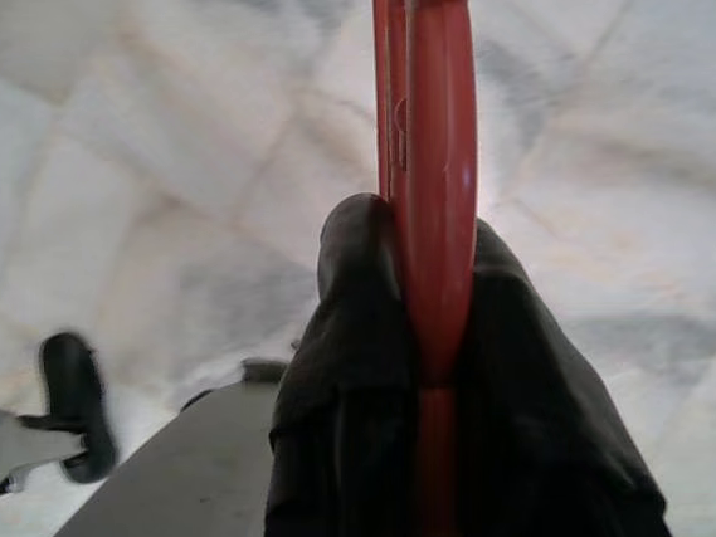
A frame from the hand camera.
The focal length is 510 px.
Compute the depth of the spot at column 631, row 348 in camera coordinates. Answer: 63.0 cm
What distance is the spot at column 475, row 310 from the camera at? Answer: 6.5 cm
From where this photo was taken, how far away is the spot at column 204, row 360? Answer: 62.5 cm
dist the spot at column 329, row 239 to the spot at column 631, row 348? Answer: 65.0 cm
